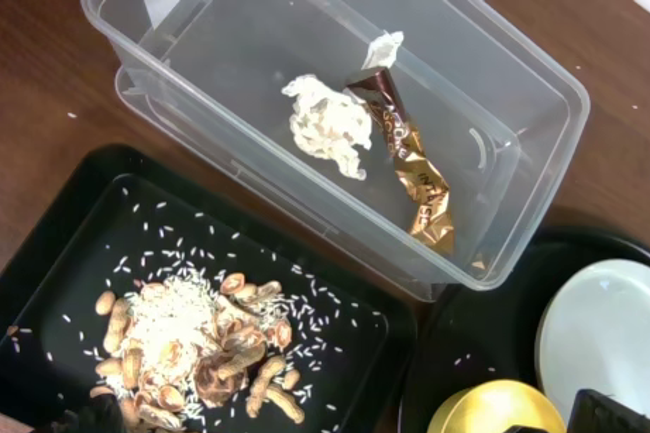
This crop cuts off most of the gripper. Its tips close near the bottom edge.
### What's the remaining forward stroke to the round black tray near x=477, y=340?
0.261 meters.

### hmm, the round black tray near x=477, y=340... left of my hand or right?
Right.

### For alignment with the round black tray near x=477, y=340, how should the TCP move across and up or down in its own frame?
0.113 meters to the right, 0.175 meters down.

